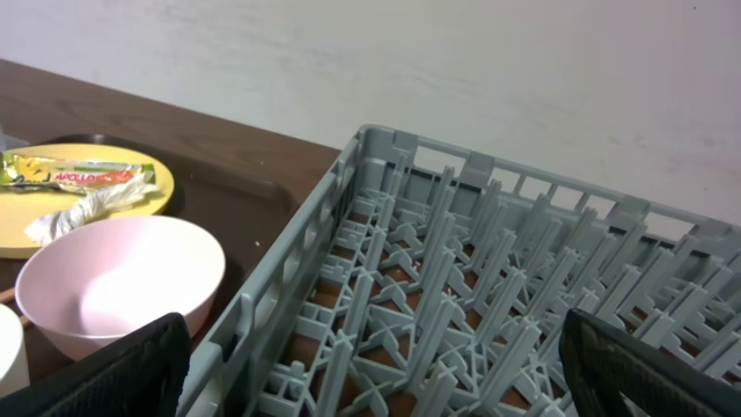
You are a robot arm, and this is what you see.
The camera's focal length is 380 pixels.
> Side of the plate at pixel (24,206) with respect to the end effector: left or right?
left
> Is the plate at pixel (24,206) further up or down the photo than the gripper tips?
up
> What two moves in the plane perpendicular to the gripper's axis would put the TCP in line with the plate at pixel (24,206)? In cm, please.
31.8 cm to the left / 7.2 cm down
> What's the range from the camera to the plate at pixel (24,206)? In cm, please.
34.4 cm
